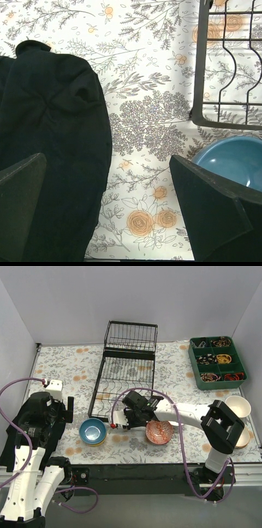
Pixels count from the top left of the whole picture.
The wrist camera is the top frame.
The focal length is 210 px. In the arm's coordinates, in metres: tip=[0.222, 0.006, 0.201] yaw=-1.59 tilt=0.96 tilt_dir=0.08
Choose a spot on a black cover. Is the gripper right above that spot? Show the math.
Black cover: at (43, 137)
Spot straight below the gripper: (125, 153)
Gap right in the image ≈ -0.127 m
Gap up in the image ≈ 0.025 m
Image right, in the arm's axes = (cos(yaw), sin(yaw)) = (cos(-1.59), sin(-1.59)) = (-0.019, -1.000)
Image up, in the arm's axes = (-sin(yaw), cos(yaw)) = (1.000, -0.019)
Move = gap right * image right + gap up * image up = -0.127 * (-0.019, -1.000) + 0.025 * (1.000, -0.019) = (0.027, 0.127) m
Target = tip + move = (0.222, 0.006) + (0.027, 0.127) = (0.249, 0.133) m
Distance to move = sqrt(0.027^2 + 0.127^2) = 0.130 m
Lined up (within 0.02 m)? 0.130 >= 0.02, so no
